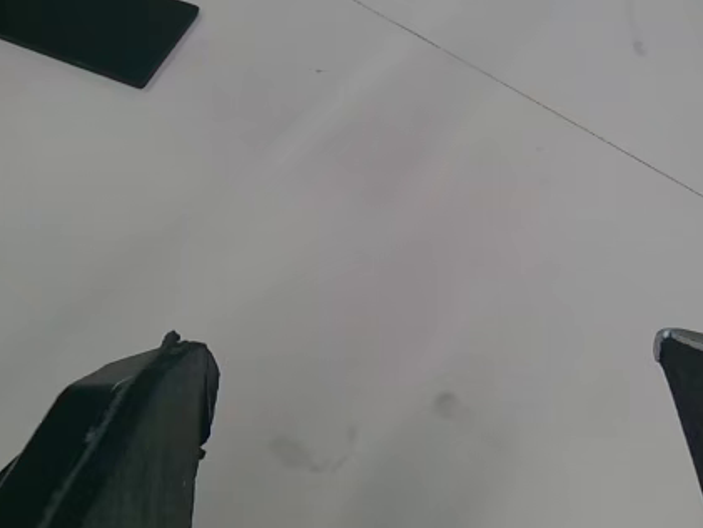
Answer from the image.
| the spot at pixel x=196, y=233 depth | 0.23 metres |
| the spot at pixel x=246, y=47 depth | 0.29 metres |
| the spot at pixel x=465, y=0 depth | 0.32 metres |
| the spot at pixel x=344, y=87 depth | 0.28 metres |
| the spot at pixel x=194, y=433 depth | 0.09 metres |
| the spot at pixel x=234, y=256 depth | 0.23 metres |
